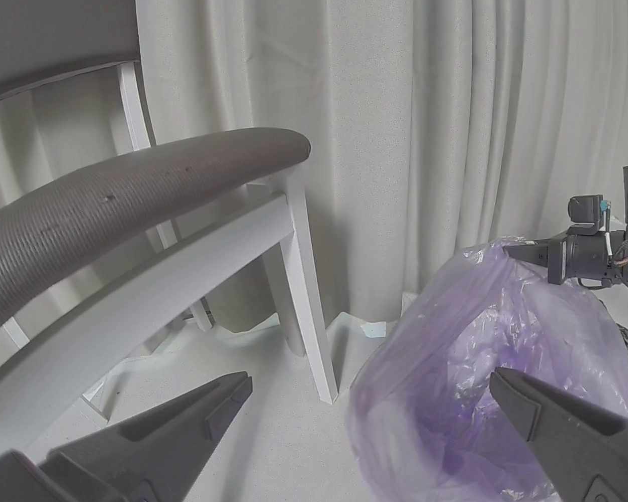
Prompt: From this vantage point, how far off is the spot at (285, 418), in m? Tell me briefly.
Response: Around 0.426 m.

Prompt: What is the range offset of the spot at (527, 215) behind the spot at (512, 179), in m? Answer in a sentence.
Response: I'd say 0.125 m.

Prompt: how far away is the spot at (371, 88) from the camera in this shot
Measure in m. Tell me briefly.
Response: 0.351 m.

Prompt: Where along the depth axis is the spot at (387, 28), counting from the camera, in m? Tell me briefly.
Response: 0.295 m.

Prompt: How far is the spot at (292, 315) from me, looking through this camera, in m? Answer in a sentence.
Response: It's roughly 0.474 m from the lens.

Prompt: 0.09 m: is the spot at (288, 159) farther than that from the camera? Answer yes or no.
Response: Yes.

